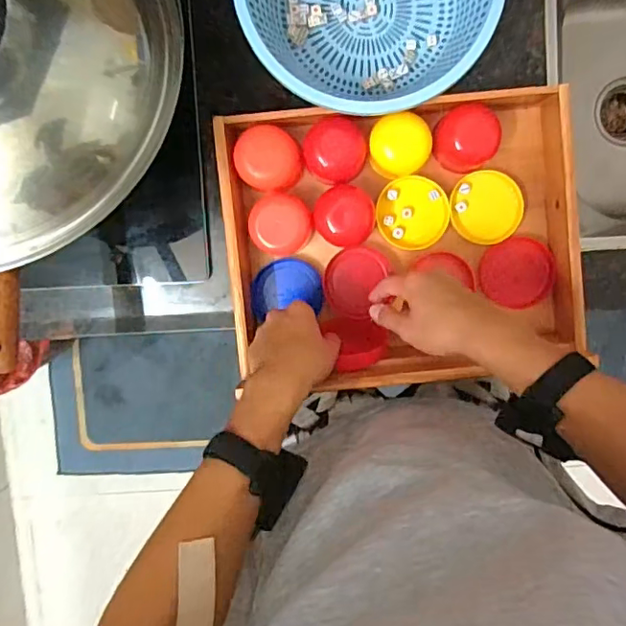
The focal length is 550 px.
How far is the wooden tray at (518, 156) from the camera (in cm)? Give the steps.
Edge pixels: (225, 257), (579, 225)
Actual size ≈ 42.7 cm
Size in the image = √((579 - 225)² + (257 - 225)²) = 355 px
Distance = focal length × actual size / size in the image = 550 × 42.7 / 355 = 66.2 cm
